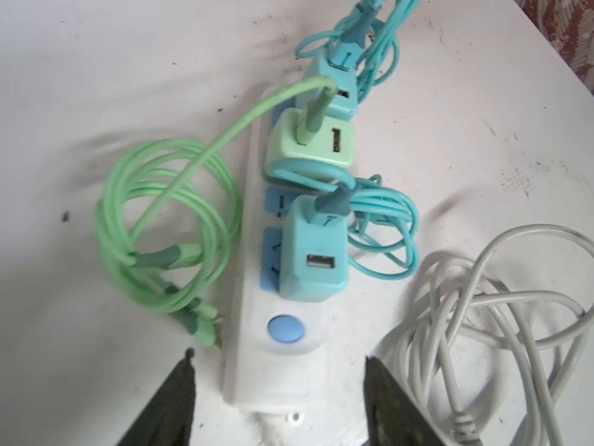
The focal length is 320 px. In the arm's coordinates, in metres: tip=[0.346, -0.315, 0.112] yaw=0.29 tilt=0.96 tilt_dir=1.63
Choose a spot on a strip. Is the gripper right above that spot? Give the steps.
Strip: at (247, 302)
Where the gripper would land: (235, 366)
Gap right in the picture ≈ 0.004 m
Gap up in the picture ≈ 0.027 m
Picture right, in the arm's axes = (cos(yaw), sin(yaw)) = (cos(0.29), sin(0.29)) = (0.958, 0.286)
Picture up, in the arm's axes = (-sin(yaw), cos(yaw)) = (-0.286, 0.958)
Move = gap right × picture right + gap up × picture up = 0.004 × (0.958, 0.286) + 0.027 × (-0.286, 0.958) = (-0.004, 0.027) m
Goal = tip + move = (0.346, -0.315) + (-0.004, 0.027) = (0.342, -0.288) m
Distance to move = √((-0.004)² + 0.027²) = 0.027 m
Lined up (within 0.02 m)? 0.027 ≥ 0.02, so no
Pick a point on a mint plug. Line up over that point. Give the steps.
Mint plug: at (308, 145)
Where the gripper would land: (235, 366)
Gap right in the picture ≈ 0.022 m
Gap up in the picture ≈ 0.092 m
Picture right, in the arm's axes = (cos(yaw), sin(yaw)) = (cos(0.29), sin(0.29)) = (0.958, 0.286)
Picture up, in the arm's axes = (-sin(yaw), cos(yaw)) = (-0.286, 0.958)
Move = gap right × picture right + gap up × picture up = 0.022 × (0.958, 0.286) + 0.092 × (-0.286, 0.958) = (-0.005, 0.094) m
Goal = tip + move = (0.346, -0.315) + (-0.005, 0.094) = (0.341, -0.221) m
Distance to move = √((-0.005)² + 0.094²) = 0.094 m
Lined up already (within 0.02 m)? 0.094 ≥ 0.02, so no
